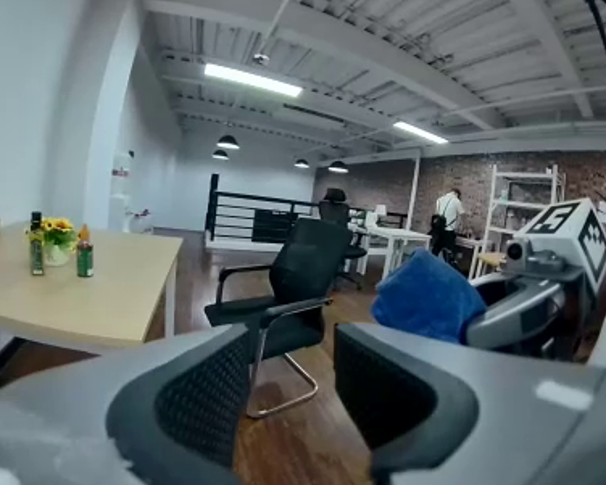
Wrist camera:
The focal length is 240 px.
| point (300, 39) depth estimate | 6.0 feet |
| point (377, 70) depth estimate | 7.3 feet |
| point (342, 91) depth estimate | 11.8 feet |
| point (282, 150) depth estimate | 17.5 feet |
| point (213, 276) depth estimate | 9.3 feet |
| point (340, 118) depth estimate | 14.1 feet |
